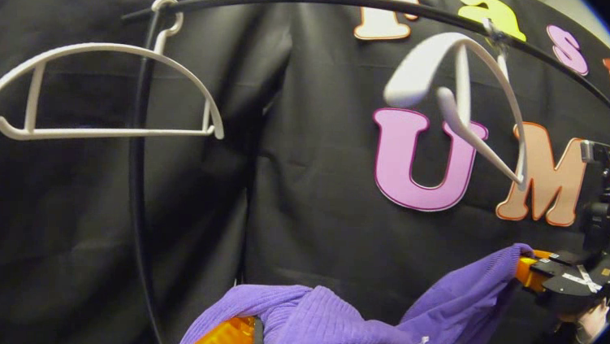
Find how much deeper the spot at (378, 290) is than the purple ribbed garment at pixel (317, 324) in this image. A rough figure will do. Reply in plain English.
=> Behind the purple ribbed garment at pixel (317, 324), at a greater camera distance, sits the spot at (378, 290), by 55 centimeters.
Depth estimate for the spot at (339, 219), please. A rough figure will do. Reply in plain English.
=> The distance between the camera and the spot at (339, 219) comes out to 69 centimeters.
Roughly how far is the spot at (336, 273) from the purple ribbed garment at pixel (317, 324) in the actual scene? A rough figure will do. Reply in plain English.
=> The distance separating the spot at (336, 273) and the purple ribbed garment at pixel (317, 324) is roughly 65 centimeters.
